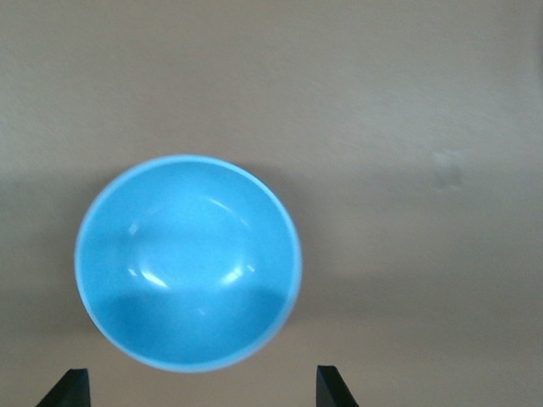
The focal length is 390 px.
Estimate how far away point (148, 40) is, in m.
0.257
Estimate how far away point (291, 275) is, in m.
0.241
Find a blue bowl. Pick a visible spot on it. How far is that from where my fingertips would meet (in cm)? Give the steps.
Where the fingertips would meet: pixel (204, 375), depth ≈ 16.4 cm
Blue bowl: pixel (187, 260), depth ≈ 27.4 cm
Ahead = object depth - fingertip depth = 27.4 - 16.4 = 11.0 cm
Right of the fingertips ≈ -1.9 cm
Down from the fingertips ≈ -4.0 cm
Distance = sqrt(ahead^2 + right^2 + down^2) = sqrt(11.0^2 + (-1.9)^2 + (-4.0)^2) = 11.9 cm
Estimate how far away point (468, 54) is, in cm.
27.3
